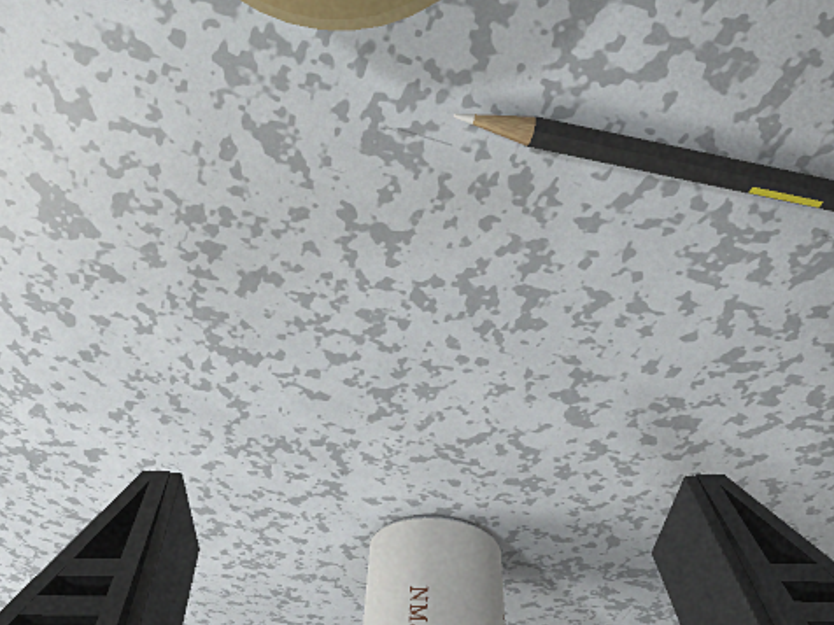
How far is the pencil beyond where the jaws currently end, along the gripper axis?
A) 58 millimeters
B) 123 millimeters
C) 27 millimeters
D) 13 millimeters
B) 123 millimeters
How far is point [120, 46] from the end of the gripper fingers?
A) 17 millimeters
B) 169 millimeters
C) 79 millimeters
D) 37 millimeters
B) 169 millimeters
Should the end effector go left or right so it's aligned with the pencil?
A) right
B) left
A) right
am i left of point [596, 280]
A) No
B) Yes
B) Yes
